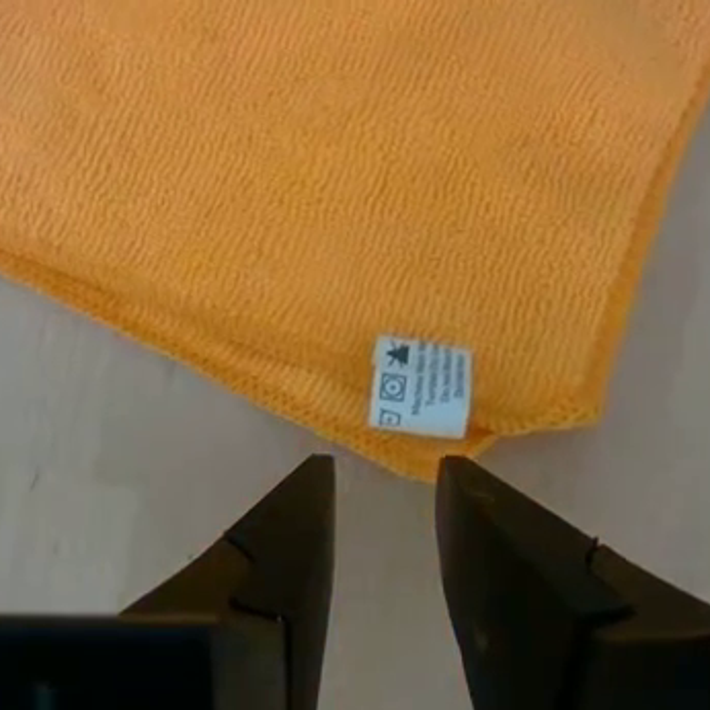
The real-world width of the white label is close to 2.0 cm.
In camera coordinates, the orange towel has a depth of 15.5 cm.
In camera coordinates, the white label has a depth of 14.1 cm.
